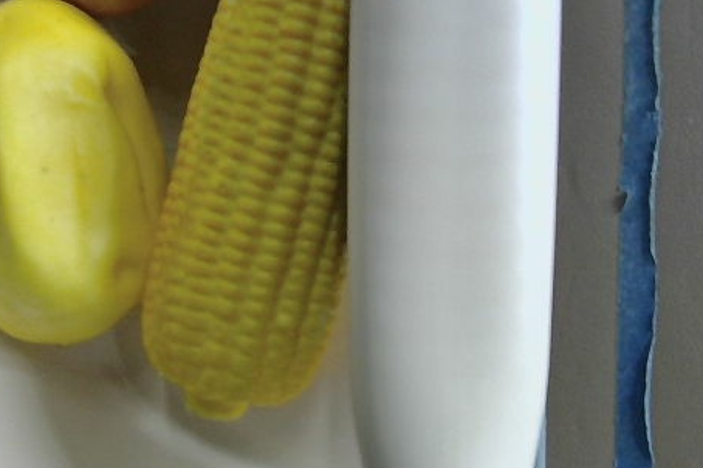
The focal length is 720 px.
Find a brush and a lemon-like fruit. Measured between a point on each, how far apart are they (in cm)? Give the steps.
Brush: at (456, 309), depth ≈ 10.5 cm
Lemon-like fruit: at (44, 169), depth ≈ 17.5 cm
Offset in the image plane ≈ 9.9 cm
Depth offset = 17.5 - 10.5 = 7.0 cm
Straight-line distance = √(offset in the image plane² + depth offset²) = √(9.9² + 7.0²) = 12.1 cm
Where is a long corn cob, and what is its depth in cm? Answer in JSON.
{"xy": [262, 185], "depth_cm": 16.6}
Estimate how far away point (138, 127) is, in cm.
19.0
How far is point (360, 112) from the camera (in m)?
0.11
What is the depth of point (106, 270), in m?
0.18
